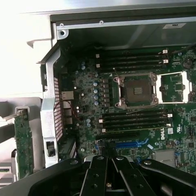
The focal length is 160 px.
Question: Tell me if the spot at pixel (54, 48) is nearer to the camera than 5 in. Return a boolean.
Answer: false

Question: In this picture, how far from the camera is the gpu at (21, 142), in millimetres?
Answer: roughly 302 mm

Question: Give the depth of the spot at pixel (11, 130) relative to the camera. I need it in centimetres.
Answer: roughly 35.7 cm

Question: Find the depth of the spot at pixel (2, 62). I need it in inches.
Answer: roughly 14.5 in

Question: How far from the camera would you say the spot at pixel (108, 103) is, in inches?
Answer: roughly 13.7 in

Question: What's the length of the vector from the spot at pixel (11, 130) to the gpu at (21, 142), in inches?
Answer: roughly 2.9 in

